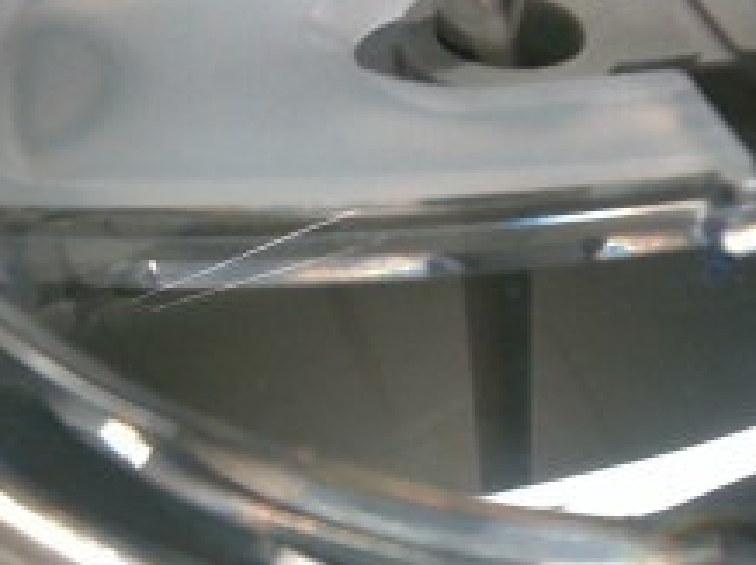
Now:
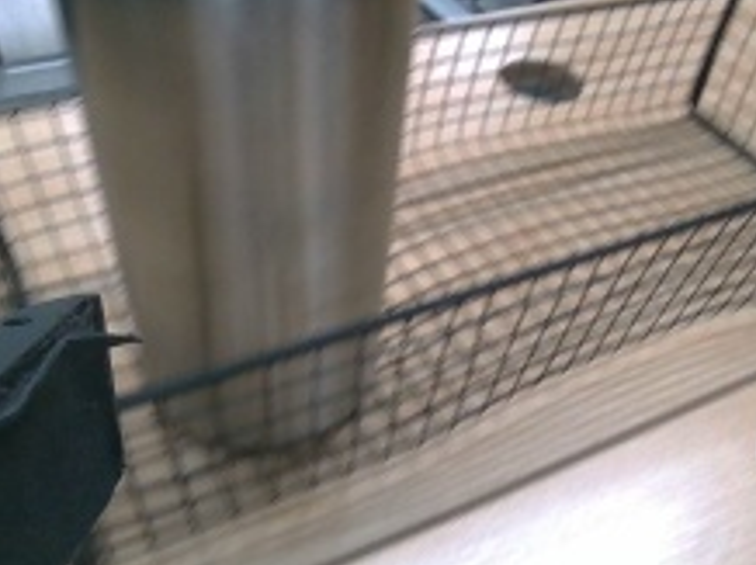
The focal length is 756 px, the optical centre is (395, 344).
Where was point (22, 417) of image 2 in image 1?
on the gripper
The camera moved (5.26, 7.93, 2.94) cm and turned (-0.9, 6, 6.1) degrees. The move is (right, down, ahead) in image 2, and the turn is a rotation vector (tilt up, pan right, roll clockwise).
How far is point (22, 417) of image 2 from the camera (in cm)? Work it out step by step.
Match in image 1: it moves with the camera, so can't triangulate
Depth by eye: about 7.1 cm
